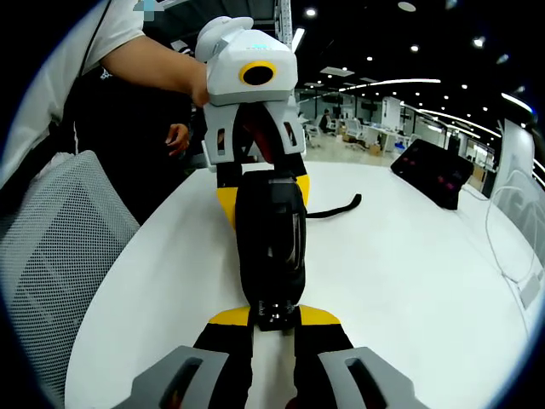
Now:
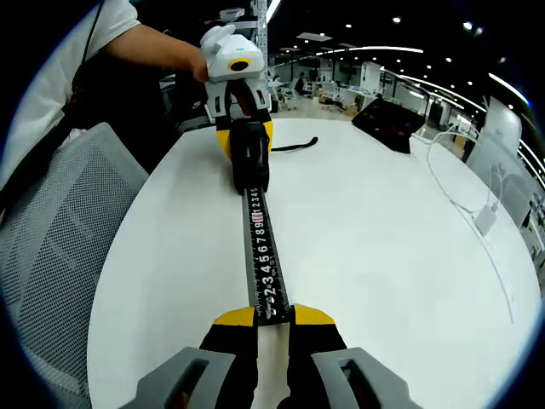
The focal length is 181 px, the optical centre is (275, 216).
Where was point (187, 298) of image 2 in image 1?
out of view
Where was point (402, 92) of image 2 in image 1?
[421, 127]
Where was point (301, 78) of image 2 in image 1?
[325, 115]
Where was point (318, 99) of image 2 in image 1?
[341, 137]
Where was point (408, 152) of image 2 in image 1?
[455, 207]
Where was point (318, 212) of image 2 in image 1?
[369, 340]
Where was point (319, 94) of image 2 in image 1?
[343, 132]
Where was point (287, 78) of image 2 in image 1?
[311, 115]
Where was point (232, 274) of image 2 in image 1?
out of view
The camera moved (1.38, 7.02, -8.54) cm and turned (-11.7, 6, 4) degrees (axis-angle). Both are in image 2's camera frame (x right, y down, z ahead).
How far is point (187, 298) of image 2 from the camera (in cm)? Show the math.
Same point in image 1: out of view, so can't triangulate
Depth ≈ 13.1 cm
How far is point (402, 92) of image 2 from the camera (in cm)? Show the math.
Same point in image 1: (421, 127)
Lens distortion: too large to triangulate
Depth ≈ 320.0 cm
